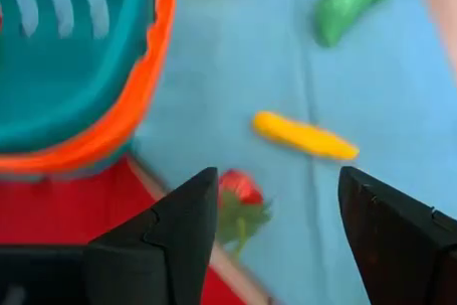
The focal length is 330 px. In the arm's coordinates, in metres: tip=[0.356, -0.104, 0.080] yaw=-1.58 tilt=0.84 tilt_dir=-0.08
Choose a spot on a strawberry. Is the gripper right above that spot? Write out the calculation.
Strawberry: at (237, 194)
Spot straight below the gripper: (251, 228)
Error right in the picture: about -0.009 m
Error up in the picture: about 0.014 m
Picture right, in the arm's axes = (cos(yaw), sin(yaw)) = (cos(-1.58), sin(-1.58)) = (-0.009, -1.000)
Picture up, in the arm's axes = (-sin(yaw), cos(yaw)) = (1.000, -0.009)
Move = error right * picture right + error up * picture up = -0.009 * (-0.009, -1.000) + 0.014 * (1.000, -0.009) = (0.014, 0.009) m
Goal = tip + move = (0.356, -0.104) + (0.014, 0.009) = (0.370, -0.095) m
Length of the move = sqrt(0.014^2 + 0.009^2) = 0.017 m
Lined up (within 0.02 m)? 0.017 < 0.02, so yes
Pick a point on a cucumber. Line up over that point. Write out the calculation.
Cucumber: at (352, 0)
Spot straight below the gripper: (251, 228)
Error right in the picture: about 0.074 m
Error up in the picture: about 0.158 m
Picture right, in the arm's axes = (cos(yaw), sin(yaw)) = (cos(-1.58), sin(-1.58)) = (-0.009, -1.000)
Picture up, in the arm's axes = (-sin(yaw), cos(yaw)) = (1.000, -0.009)
Move = error right * picture right + error up * picture up = 0.074 * (-0.009, -1.000) + 0.158 * (1.000, -0.009) = (0.157, -0.075) m
Goal = tip + move = (0.356, -0.104) + (0.157, -0.075) = (0.513, -0.179) m
Length of the move = sqrt(0.157^2 + (-0.075)^2) = 0.174 m
Lined up before the move (within 0.02 m)? 0.174 >= 0.02, so no
